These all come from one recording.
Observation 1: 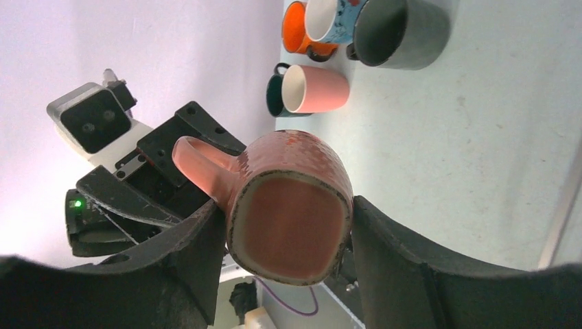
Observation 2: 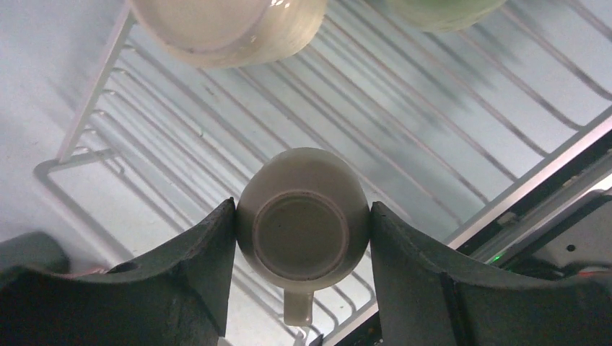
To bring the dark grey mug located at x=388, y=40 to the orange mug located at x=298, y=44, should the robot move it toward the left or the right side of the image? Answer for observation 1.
left
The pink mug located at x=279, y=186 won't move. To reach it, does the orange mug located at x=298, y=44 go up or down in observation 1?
down
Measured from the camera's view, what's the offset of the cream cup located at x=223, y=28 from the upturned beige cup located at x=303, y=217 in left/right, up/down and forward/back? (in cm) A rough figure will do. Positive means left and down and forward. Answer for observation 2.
+4, -9, +3
